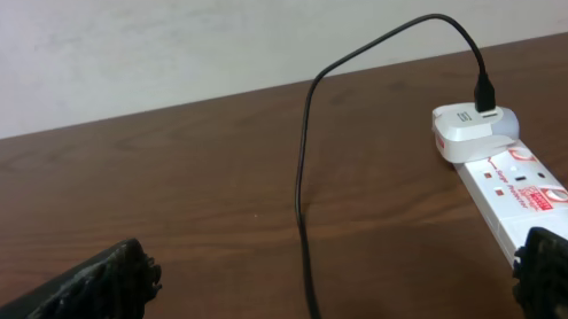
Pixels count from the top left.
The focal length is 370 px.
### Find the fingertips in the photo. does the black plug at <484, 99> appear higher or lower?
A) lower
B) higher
B)

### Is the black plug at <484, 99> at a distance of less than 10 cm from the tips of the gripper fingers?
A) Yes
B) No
B)

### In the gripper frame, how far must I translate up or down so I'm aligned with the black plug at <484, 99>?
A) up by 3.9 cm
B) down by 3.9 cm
B)

